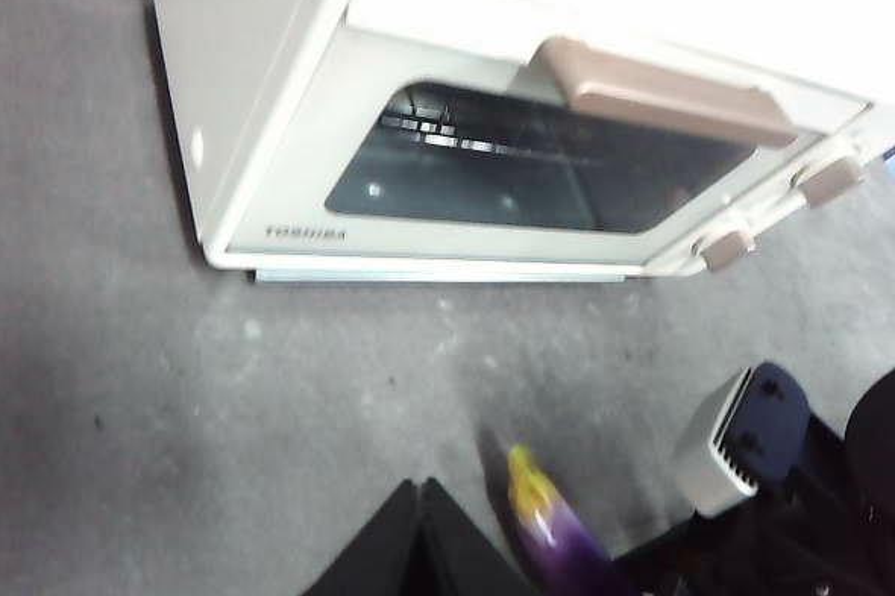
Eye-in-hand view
[request] How should the TCP move, along its own three axes, to reach the eggplant @ column 554, row 520?
1: 63 millimetres right, 131 millimetres down, 174 millimetres forward
2: 63 millimetres right, 131 millimetres up, 174 millimetres forward
3: 63 millimetres left, 131 millimetres down, 174 millimetres forward
4: 63 millimetres left, 131 millimetres up, 174 millimetres forward
[reply] 1: 63 millimetres right, 131 millimetres down, 174 millimetres forward
